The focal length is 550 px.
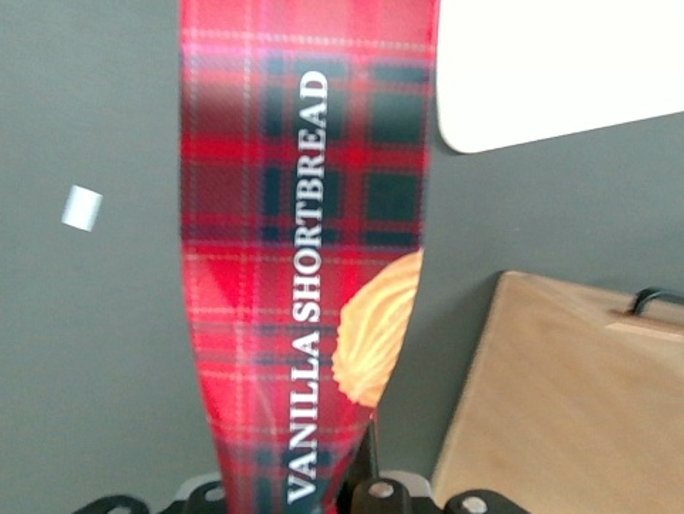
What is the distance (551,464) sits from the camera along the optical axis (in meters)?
0.510

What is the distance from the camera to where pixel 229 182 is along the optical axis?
0.297ft

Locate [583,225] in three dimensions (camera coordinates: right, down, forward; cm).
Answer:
(28.5, -3.7, 64.7)

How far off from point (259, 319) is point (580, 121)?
603 mm

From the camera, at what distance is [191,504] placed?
0.113 metres

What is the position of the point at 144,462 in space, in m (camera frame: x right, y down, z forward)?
(-0.215, 0.223, 0.597)

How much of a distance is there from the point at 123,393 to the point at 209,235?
21.17 inches

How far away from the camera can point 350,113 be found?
0.093 m

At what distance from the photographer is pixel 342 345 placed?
97 mm

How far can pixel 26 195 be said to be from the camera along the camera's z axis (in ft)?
1.613

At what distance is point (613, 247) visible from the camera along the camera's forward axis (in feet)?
2.185

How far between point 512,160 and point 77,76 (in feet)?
1.424

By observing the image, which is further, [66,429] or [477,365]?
[477,365]

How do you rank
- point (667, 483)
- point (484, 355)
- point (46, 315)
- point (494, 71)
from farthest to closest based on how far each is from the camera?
point (484, 355)
point (494, 71)
point (46, 315)
point (667, 483)

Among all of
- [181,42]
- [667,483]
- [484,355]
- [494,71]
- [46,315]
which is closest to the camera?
[181,42]

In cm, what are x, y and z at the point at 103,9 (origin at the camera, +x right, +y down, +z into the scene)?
(-20.1, -20.8, 46.5)

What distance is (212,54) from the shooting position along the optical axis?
0.286 ft

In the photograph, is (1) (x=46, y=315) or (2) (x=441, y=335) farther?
(2) (x=441, y=335)

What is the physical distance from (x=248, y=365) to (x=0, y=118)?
483mm

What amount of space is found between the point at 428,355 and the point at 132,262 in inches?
13.47

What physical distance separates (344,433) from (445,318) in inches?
21.80

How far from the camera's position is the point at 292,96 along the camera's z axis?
90 mm

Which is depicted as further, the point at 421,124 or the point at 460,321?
the point at 460,321
